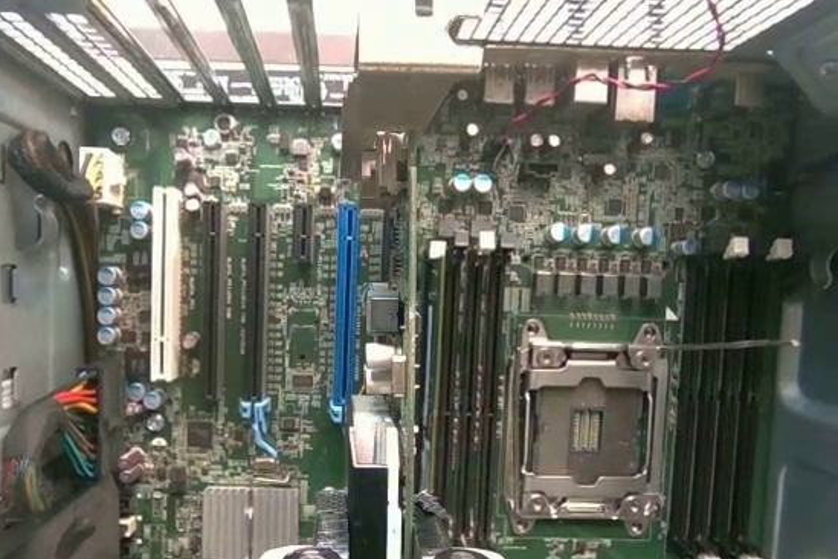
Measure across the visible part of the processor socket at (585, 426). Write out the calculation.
Real size ≈ 8.4 cm
Edge pixels: (582, 518), (589, 342)
Size in pixels = √((589 − 582)² + (518 − 342)²) = 176 px
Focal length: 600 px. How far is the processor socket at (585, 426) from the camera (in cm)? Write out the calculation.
Depth = focal length × real size ÷ size in pixels = 600 × 8.4 ÷ 176 = 28.6 cm
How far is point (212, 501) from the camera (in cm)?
27.9
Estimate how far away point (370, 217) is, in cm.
27.7
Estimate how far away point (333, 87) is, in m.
0.246
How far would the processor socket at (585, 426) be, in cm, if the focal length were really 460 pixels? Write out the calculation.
Depth = focal length × real size ÷ size in pixels = 460 × 8.4 ÷ 176 = 22.0 cm
